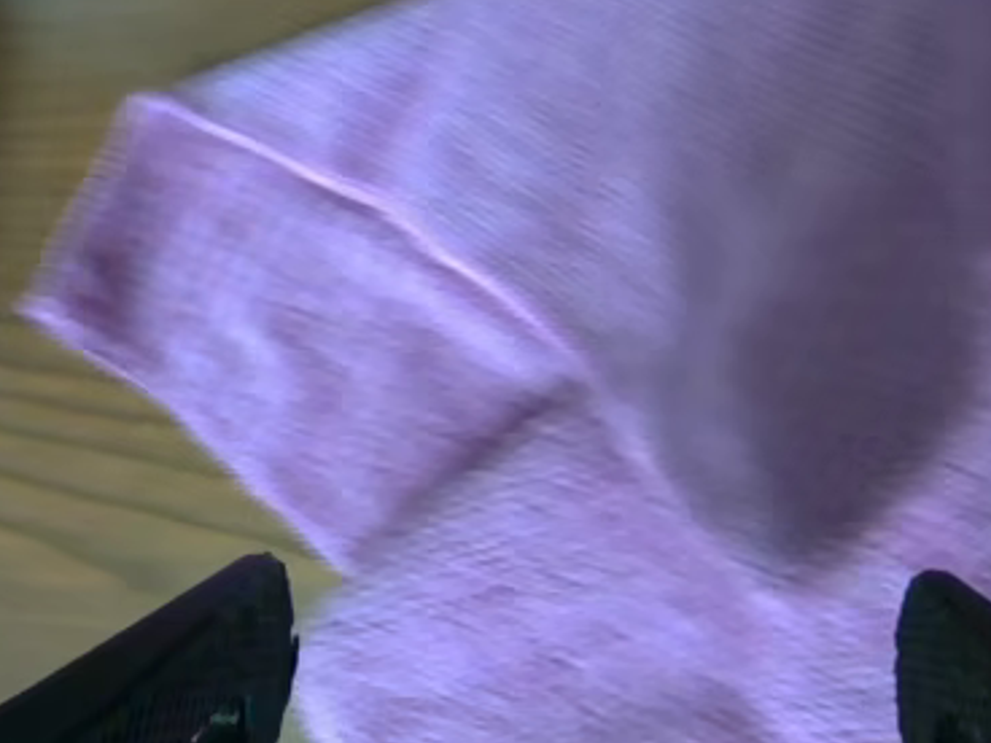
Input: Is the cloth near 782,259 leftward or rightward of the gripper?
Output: right
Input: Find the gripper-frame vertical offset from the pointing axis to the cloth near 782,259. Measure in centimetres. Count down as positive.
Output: -0.4
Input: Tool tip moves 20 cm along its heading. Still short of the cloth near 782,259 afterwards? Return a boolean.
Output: False
